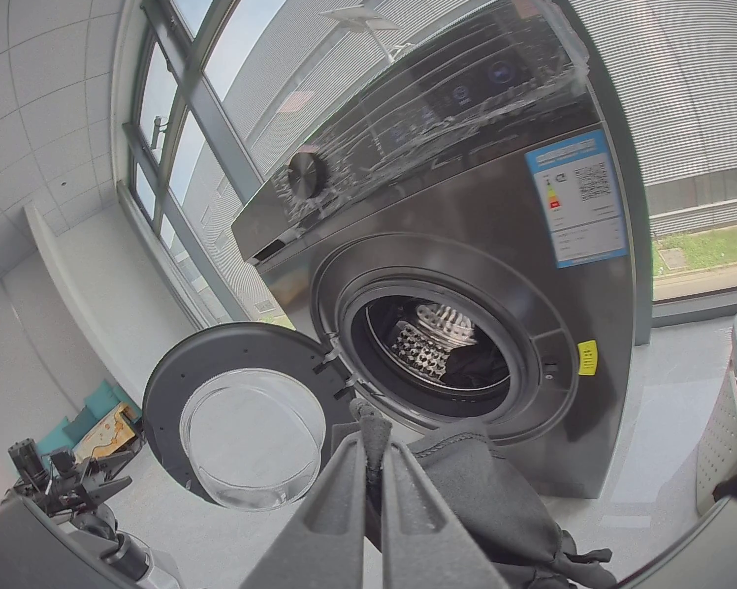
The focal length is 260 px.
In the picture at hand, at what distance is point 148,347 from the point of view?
254.6cm

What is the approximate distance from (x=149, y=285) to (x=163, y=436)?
3.371 meters

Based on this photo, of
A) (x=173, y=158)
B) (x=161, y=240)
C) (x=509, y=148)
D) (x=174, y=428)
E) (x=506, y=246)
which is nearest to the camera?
(x=509, y=148)

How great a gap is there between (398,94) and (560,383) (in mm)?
377

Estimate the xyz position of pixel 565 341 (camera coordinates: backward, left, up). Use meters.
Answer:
(-0.240, -0.221, -0.052)

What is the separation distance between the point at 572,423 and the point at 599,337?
0.172m

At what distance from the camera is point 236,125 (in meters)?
1.213

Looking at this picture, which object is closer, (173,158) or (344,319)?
(344,319)

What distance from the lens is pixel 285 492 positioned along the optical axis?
18.14 inches

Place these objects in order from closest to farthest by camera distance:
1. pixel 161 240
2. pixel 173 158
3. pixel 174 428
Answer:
pixel 174 428 → pixel 173 158 → pixel 161 240

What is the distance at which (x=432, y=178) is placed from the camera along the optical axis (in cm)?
22.7

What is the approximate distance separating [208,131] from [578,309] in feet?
5.512

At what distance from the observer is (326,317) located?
0.477m

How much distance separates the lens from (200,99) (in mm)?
1072

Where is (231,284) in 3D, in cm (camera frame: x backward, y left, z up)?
(-233.2, 134.2, 10.2)

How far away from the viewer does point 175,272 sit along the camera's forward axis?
273.9 centimetres

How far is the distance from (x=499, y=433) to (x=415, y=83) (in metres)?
0.520

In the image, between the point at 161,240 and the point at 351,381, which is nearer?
the point at 351,381

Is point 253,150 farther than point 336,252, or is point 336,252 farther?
point 253,150

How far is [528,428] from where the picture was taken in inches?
13.63

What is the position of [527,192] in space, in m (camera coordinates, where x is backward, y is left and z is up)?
(-0.189, -0.135, 0.088)

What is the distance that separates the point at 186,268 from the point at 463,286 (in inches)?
134.22

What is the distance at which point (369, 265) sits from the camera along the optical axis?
347 mm
